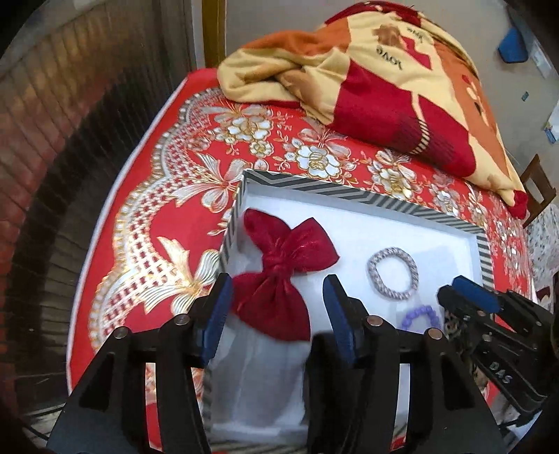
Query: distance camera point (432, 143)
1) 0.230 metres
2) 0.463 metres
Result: 1)
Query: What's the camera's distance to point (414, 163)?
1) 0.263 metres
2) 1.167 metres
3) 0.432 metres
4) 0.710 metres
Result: 1)
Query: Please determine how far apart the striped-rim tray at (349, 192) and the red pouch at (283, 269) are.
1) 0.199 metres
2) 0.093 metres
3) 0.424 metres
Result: 2)
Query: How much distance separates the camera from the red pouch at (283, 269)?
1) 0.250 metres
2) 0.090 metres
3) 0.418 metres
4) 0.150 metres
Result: 4)
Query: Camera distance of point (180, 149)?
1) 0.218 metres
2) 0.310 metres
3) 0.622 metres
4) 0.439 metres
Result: 1)
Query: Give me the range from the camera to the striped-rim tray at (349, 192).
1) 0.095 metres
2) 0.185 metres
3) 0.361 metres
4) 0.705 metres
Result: 2)
